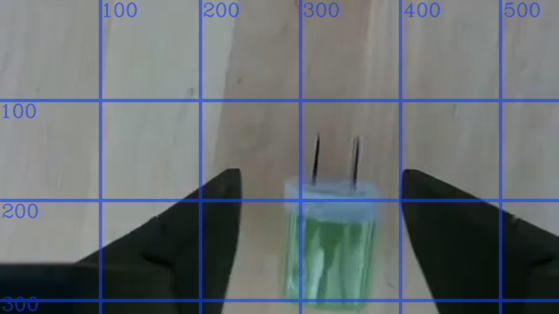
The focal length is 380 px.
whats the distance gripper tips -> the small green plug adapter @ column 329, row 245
Roughly 0.8 inches
